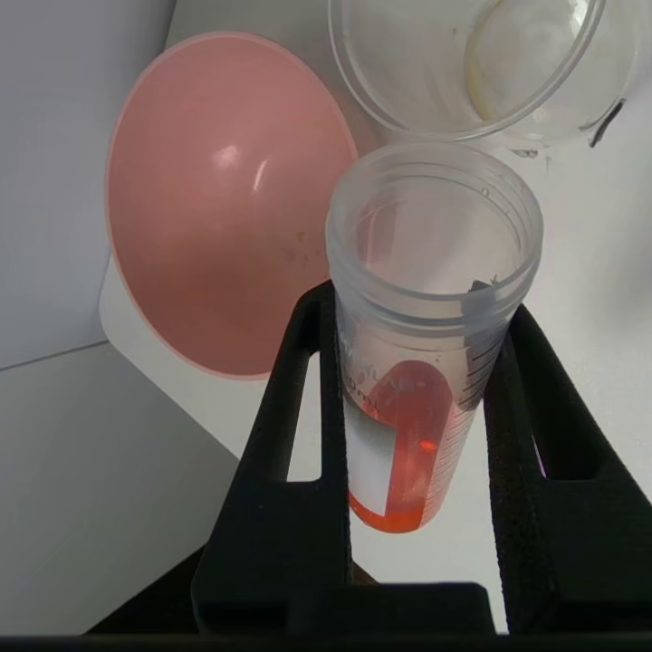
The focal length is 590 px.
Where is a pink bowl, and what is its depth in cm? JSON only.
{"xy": [231, 152], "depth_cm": 31.2}
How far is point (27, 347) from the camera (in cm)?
39.2
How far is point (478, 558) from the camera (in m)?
0.322
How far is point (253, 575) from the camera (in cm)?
6.7
